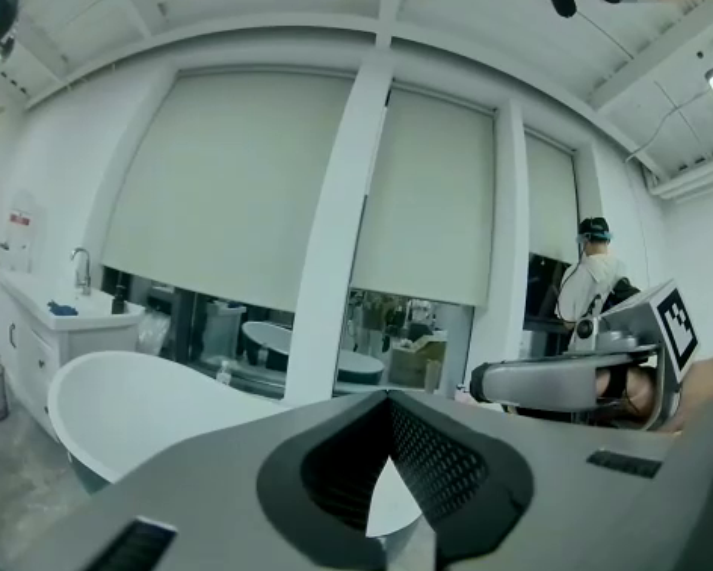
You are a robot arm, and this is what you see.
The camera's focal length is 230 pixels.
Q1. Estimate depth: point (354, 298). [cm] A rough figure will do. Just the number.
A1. 133

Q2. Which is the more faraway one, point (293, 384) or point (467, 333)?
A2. point (467, 333)

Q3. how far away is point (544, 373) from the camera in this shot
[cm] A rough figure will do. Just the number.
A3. 10

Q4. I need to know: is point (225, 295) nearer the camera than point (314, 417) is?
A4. no

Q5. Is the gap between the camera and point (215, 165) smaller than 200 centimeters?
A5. yes

